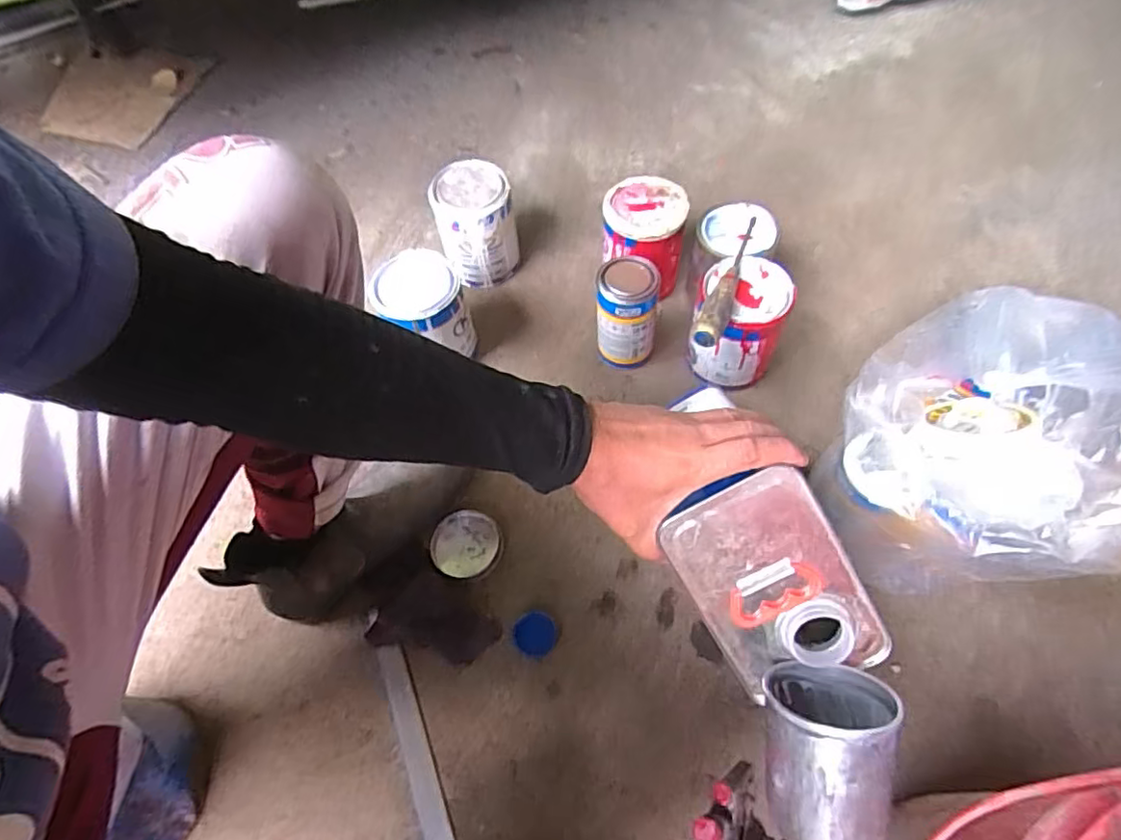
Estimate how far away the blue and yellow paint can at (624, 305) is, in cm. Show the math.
Edges: (627, 256), (627, 368)
Real span ≈ 13.7 cm
Apparent span = 368 - 256 = 112 px
Focal length ≈ 610 px
Distance = focal length × real span / apparent span = 610 × 13.7 / 112 = 74.6 cm
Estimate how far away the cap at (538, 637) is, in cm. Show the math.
Edges: (535, 610), (536, 658)
Real span ≈ 4.9 cm
Apparent span = √((536 - 535)² + (658 - 610)²) = 48 px
Distance = focal length × real span / apparent span = 610 × 4.9 / 48 = 62.3 cm
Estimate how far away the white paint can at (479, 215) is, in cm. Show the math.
Edges: (458, 160), (497, 284)
Real span ≈ 17.9 cm
Apparent span = √((497 - 458)² + (284 - 160)²) = 130 px
Distance = focal length × real span / apparent span = 610 × 17.9 / 130 = 84.0 cm
